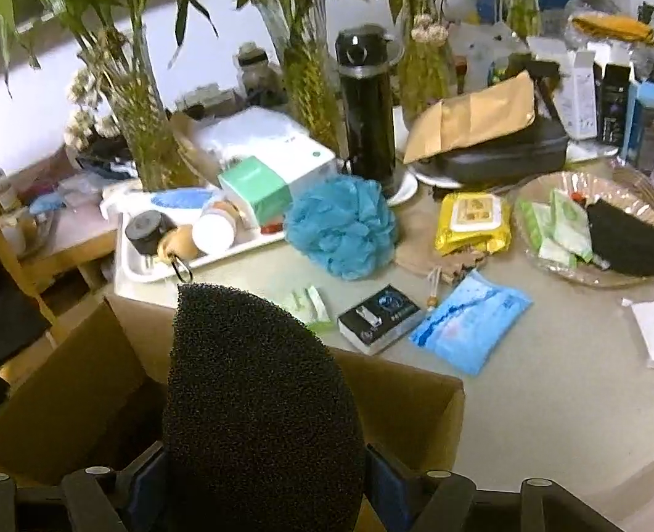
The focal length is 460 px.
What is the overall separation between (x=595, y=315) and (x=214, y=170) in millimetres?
549

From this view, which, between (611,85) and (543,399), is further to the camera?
(611,85)

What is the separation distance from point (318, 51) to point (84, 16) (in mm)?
336

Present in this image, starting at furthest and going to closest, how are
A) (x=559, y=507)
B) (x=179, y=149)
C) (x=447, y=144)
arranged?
(x=179, y=149) > (x=447, y=144) > (x=559, y=507)

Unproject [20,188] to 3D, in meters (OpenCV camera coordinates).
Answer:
(-0.775, -0.233, 0.998)

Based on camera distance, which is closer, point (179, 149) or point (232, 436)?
point (232, 436)

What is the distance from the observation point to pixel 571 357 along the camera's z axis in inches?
16.57

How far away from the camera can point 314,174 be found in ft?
1.93

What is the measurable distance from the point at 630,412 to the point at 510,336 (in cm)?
15.1

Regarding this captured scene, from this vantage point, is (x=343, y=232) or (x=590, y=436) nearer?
(x=590, y=436)

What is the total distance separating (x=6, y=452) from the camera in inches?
9.10

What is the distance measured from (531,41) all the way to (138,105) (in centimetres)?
67.7

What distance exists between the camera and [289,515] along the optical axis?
106 millimetres

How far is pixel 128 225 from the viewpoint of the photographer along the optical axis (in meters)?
0.62

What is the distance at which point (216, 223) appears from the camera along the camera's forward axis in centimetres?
56.3

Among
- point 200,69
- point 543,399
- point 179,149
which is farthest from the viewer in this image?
point 200,69

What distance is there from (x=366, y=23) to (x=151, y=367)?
1.10 m

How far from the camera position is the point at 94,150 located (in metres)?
0.86

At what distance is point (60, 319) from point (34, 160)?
0.48 meters

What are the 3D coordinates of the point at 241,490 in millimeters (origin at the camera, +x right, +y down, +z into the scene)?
(-21, 57, 106)

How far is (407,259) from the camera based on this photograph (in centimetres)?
53.9

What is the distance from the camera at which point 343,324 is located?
46.1 cm

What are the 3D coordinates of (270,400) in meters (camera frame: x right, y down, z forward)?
(-0.014, 0.034, 0.114)
